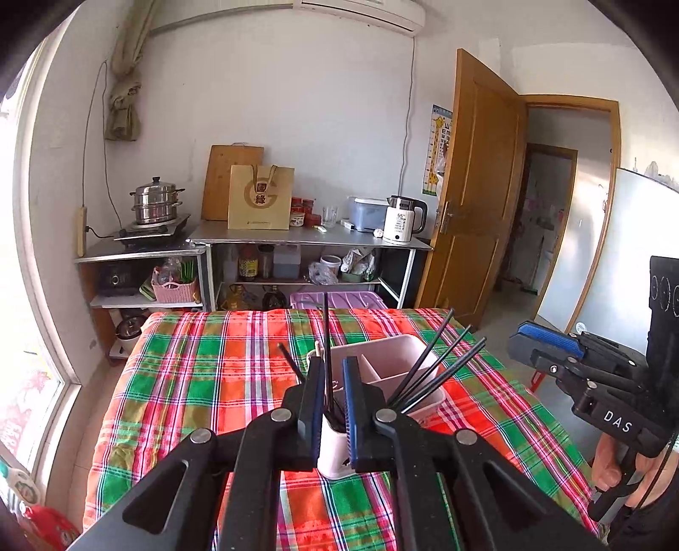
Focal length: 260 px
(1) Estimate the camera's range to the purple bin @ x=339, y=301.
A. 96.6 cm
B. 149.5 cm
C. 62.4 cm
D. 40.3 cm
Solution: B
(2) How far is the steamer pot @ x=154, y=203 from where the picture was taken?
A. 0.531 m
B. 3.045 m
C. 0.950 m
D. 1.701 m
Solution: C
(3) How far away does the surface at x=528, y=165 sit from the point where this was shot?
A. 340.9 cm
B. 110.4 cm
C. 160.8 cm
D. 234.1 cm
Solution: D
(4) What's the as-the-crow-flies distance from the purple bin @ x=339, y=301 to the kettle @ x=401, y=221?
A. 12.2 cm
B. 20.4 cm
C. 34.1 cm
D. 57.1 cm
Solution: D
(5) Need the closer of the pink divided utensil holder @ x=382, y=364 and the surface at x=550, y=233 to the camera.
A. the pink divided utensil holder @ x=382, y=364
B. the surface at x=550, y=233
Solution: A
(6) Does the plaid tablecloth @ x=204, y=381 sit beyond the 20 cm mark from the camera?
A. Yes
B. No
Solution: A
